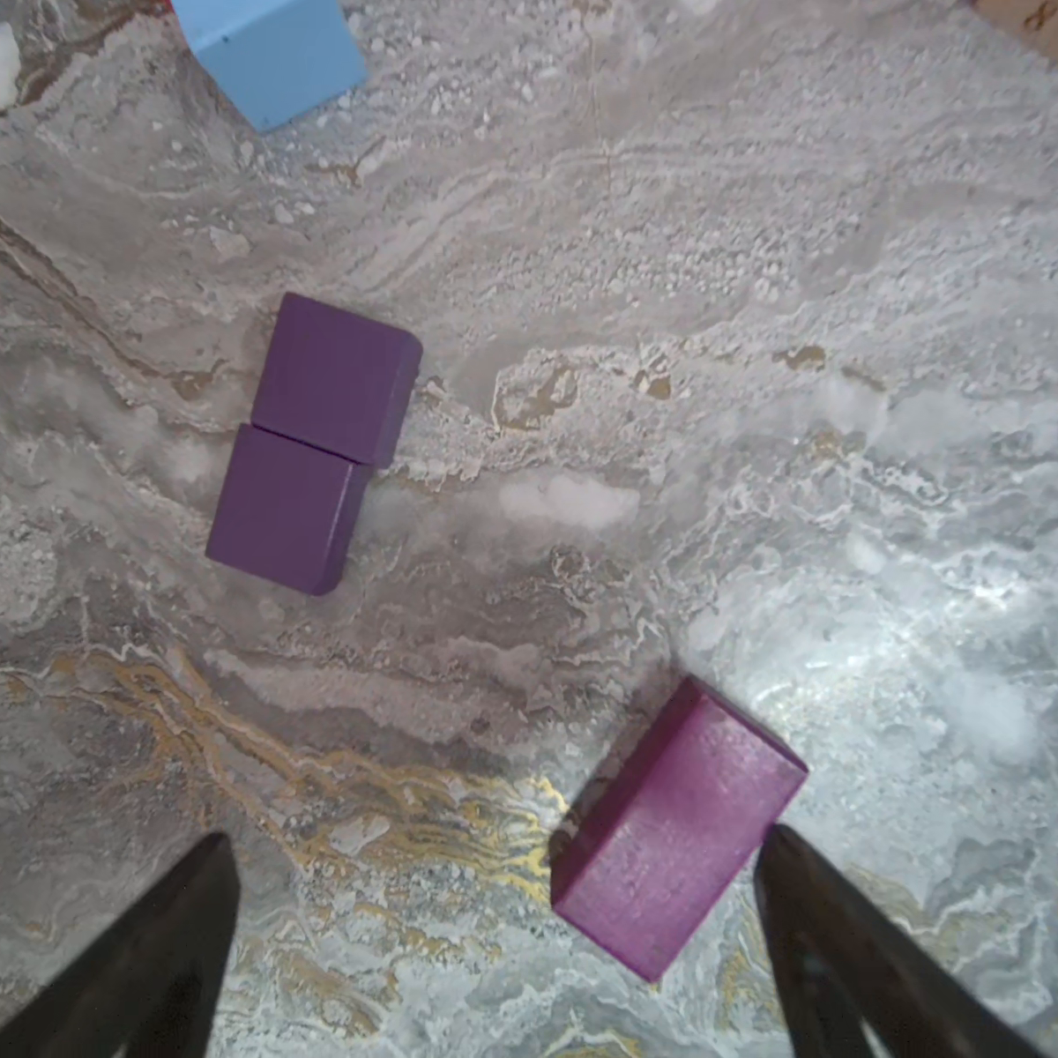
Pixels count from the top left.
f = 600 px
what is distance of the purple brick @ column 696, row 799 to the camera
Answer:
131 millimeters.
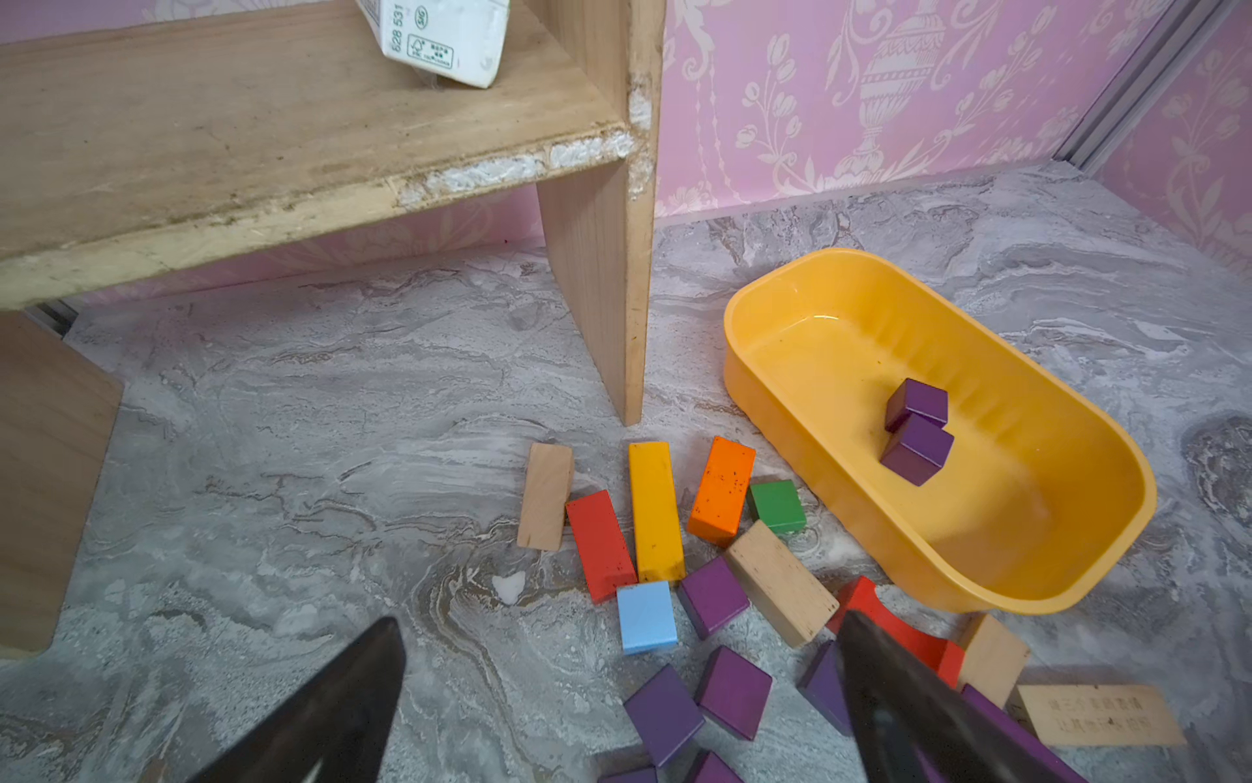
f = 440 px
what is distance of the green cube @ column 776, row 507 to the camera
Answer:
292 millimeters.
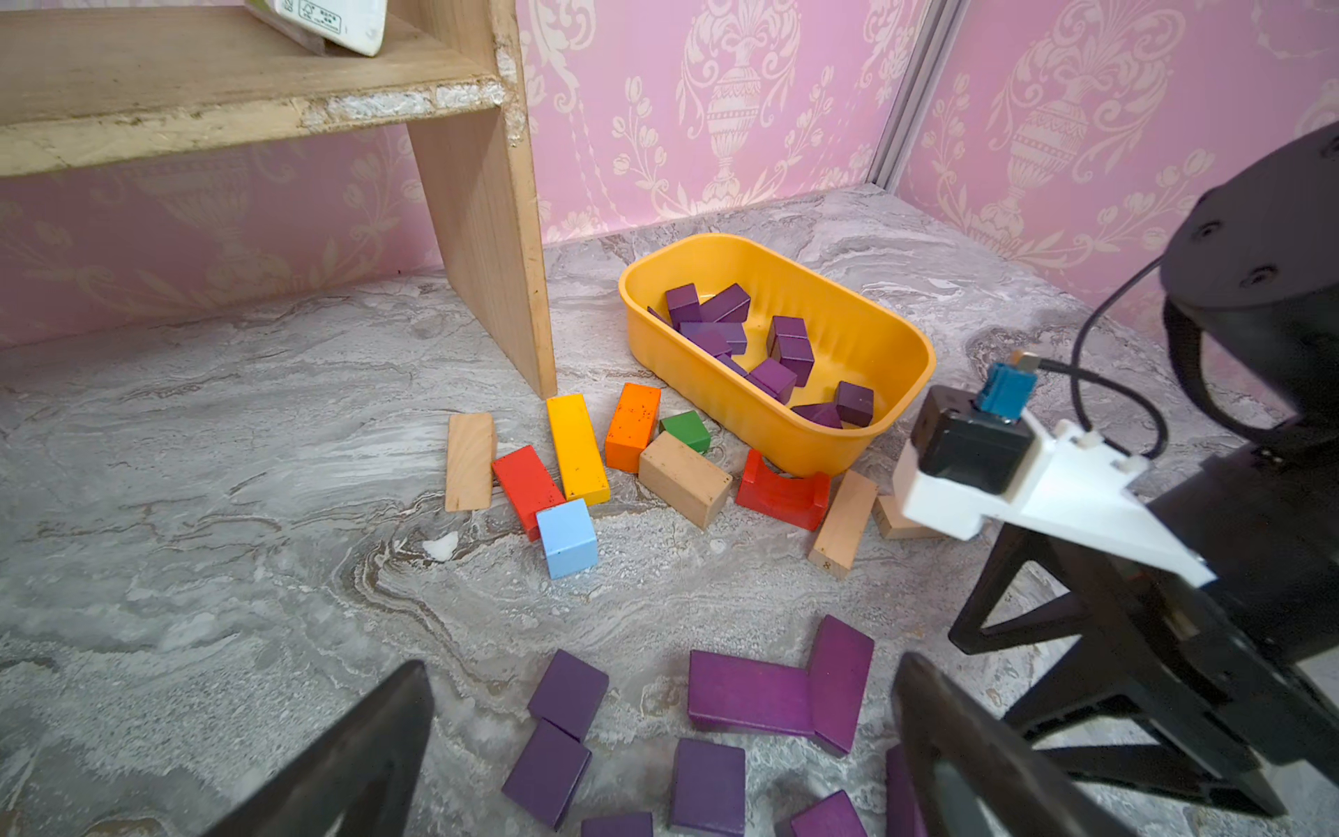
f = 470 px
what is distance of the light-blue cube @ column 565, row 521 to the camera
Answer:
284 millimeters.
